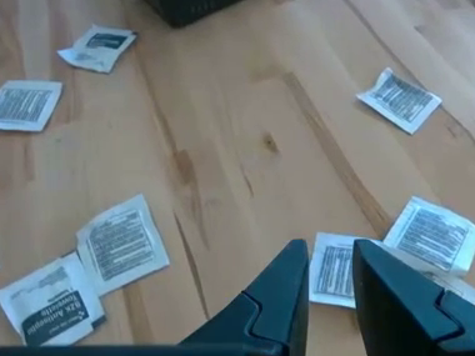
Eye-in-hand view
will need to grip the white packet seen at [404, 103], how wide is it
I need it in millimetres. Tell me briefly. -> The white packet seen at [404, 103] has a width of 53 mm.
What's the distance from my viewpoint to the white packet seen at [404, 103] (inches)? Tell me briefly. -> The camera is separated from the white packet seen at [404, 103] by 13.2 in.
